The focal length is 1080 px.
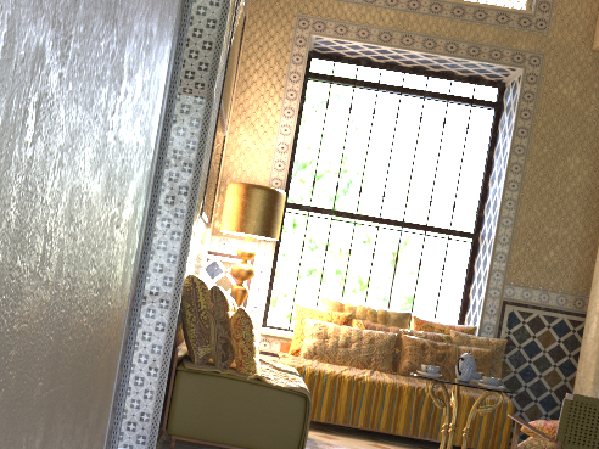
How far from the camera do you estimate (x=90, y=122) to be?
3449 mm

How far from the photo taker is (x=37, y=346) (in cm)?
313

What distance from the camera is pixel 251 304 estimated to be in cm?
1420

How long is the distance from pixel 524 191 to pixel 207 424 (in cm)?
659

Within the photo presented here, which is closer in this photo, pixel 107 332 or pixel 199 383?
pixel 107 332

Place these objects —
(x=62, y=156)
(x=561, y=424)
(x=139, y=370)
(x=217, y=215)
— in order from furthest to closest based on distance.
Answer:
(x=217, y=215) → (x=139, y=370) → (x=561, y=424) → (x=62, y=156)

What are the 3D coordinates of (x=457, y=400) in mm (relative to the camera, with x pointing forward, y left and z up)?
(11207, -1619, -1824)

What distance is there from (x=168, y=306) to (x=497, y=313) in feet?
20.9

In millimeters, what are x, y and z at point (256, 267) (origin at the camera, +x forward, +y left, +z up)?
(14227, 573, -564)

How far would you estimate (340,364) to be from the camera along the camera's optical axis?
13.5 metres

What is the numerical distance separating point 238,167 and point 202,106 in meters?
5.00

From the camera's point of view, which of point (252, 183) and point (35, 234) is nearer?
point (35, 234)

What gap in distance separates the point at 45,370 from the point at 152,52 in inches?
74.7

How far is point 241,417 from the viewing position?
31.2ft

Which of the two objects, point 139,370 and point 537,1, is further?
point 537,1

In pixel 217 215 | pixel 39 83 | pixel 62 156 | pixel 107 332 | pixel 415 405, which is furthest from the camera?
pixel 217 215

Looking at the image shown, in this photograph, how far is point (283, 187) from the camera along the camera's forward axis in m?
14.3

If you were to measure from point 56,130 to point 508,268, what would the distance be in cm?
1199

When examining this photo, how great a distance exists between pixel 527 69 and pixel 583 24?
3.03ft

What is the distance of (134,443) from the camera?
910 centimetres

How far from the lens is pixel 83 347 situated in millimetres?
4088

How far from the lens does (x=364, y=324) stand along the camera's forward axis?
45.3 feet

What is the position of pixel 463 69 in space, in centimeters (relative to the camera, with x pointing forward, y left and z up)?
(1513, -222, 210)
